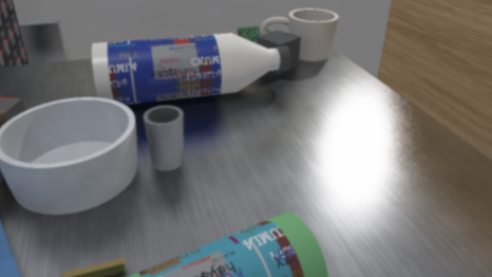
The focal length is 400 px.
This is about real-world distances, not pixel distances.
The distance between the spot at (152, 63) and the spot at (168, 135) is 117 millimeters.
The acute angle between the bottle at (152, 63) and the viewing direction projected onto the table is 74°.
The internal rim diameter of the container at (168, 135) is 27 millimeters.
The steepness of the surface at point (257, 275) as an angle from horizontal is 35°.
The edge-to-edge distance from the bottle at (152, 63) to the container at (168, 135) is 78 millimeters.
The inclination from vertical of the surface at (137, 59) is 44°.
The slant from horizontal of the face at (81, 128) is 84°.
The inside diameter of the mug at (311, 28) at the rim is 61 millimeters.
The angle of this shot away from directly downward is 57°.
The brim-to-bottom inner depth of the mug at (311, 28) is 55 millimeters.
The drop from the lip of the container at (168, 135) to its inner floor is 41 millimeters.
